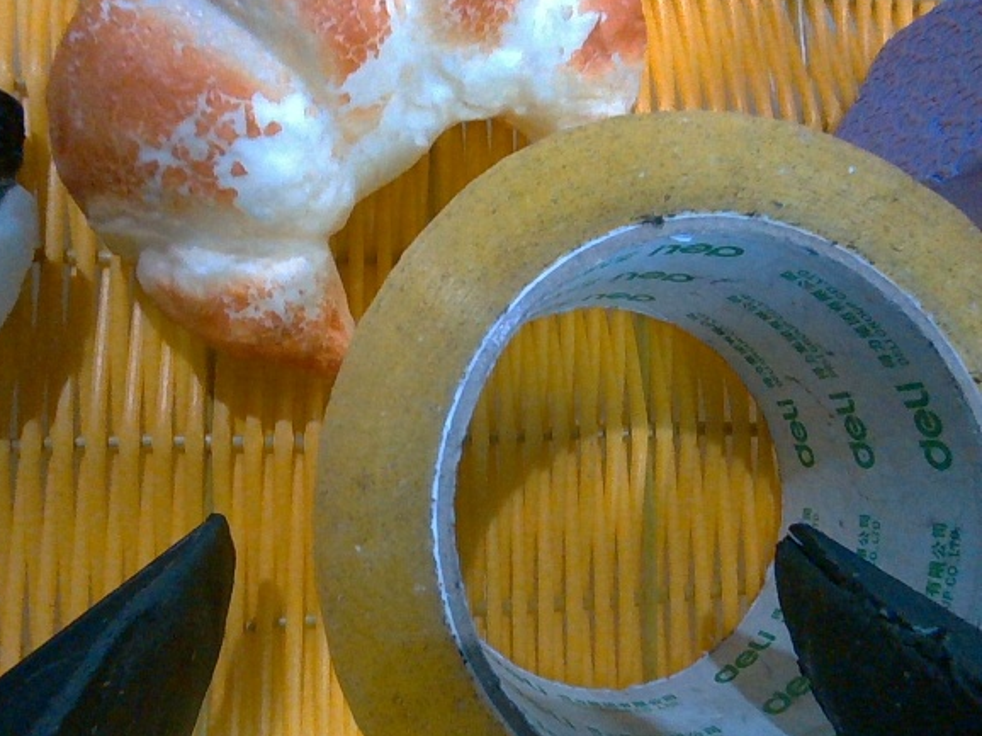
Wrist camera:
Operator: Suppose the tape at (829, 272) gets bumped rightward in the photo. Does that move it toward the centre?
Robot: no
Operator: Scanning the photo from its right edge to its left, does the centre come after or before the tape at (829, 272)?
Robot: after
